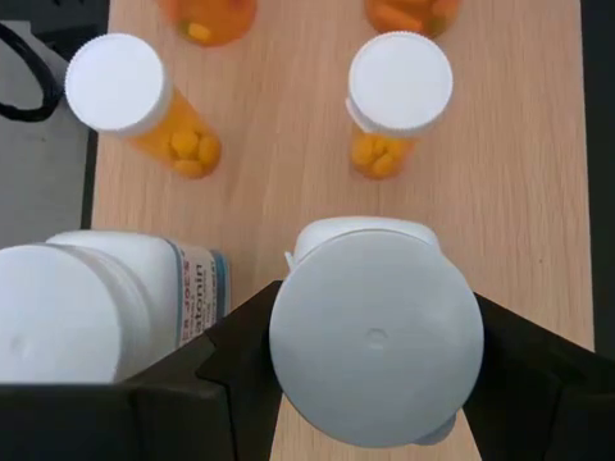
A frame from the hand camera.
How far from the camera would you say the white bottle at (x=69, y=309) is in metres? Return JSON.
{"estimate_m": 0.079}
How wide does the hand have to open to take the white cap at (x=400, y=68) in metres? Return JSON.
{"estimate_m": 0.026}
Please report the distance between the lens and the white cap at (x=400, y=68). [metres] Return JSON.
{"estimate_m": 0.105}
Taking depth into account, what's the distance between the white bottle at (x=69, y=309) and the white cap at (x=400, y=68) in metres? Return JSON.
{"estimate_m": 0.092}
